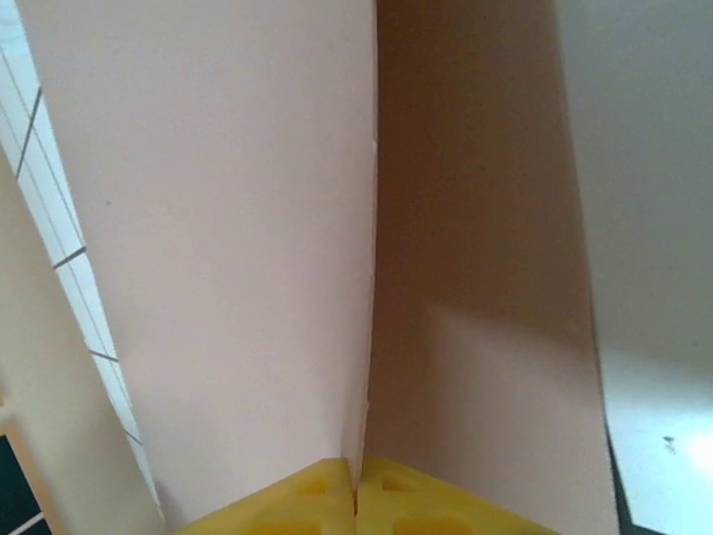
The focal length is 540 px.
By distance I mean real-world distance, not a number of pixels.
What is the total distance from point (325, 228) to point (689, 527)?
9.3cm

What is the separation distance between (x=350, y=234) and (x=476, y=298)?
34 mm

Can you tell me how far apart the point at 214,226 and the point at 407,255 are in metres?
0.08

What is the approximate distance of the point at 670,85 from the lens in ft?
0.23

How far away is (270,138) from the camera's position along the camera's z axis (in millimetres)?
136

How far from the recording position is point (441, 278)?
112 millimetres

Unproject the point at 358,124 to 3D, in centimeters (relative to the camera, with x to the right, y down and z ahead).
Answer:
(0.0, -3.0, 11.3)

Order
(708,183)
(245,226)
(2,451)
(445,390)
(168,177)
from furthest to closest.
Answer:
(2,451) → (168,177) → (245,226) → (445,390) → (708,183)

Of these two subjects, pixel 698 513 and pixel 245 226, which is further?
pixel 245 226

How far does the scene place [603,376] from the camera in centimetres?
9.3

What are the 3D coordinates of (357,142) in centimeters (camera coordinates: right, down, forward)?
(0.0, -2.6, 11.5)

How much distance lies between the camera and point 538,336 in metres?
0.10

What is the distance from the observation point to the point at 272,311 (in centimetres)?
16.0

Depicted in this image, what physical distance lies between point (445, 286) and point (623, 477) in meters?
0.05

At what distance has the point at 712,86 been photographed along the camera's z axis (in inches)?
2.66

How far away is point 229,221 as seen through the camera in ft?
0.53

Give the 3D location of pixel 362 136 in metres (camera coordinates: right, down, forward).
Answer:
(0.001, -0.027, 0.114)

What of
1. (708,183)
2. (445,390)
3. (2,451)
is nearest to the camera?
(708,183)

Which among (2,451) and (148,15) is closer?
(148,15)

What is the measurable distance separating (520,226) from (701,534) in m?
0.06

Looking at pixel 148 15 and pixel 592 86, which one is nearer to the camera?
pixel 592 86

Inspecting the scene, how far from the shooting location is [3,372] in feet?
1.96

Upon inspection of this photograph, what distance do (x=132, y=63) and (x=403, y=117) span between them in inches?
4.67
